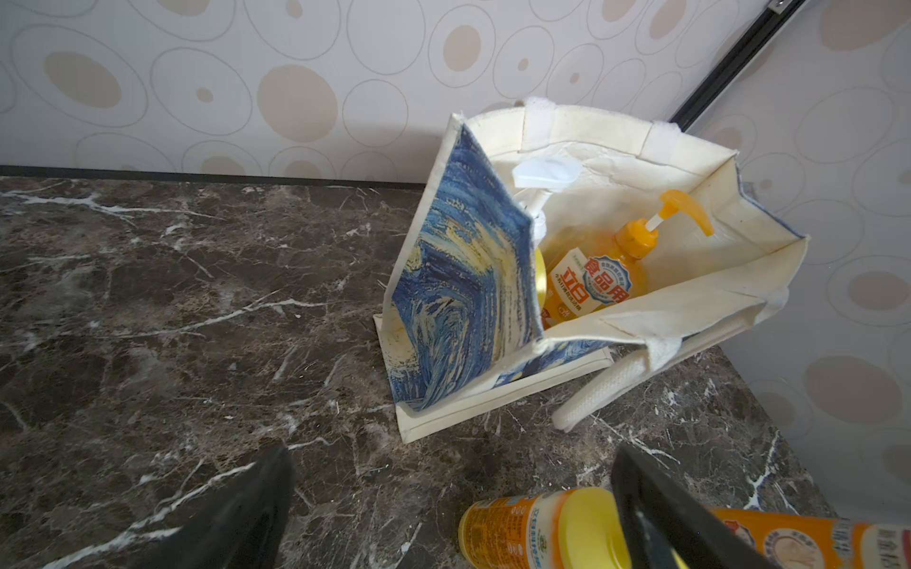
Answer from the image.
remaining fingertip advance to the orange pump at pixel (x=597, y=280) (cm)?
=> 24.2cm
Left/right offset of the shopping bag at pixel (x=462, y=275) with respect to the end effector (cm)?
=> 0.9cm to the right
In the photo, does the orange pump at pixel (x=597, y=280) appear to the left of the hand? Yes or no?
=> No
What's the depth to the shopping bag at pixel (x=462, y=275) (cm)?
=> 24.5cm
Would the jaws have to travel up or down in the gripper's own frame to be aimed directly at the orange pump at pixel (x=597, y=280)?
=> Down
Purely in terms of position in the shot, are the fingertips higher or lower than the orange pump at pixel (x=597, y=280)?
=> Lower
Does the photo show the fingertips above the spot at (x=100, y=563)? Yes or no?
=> Yes
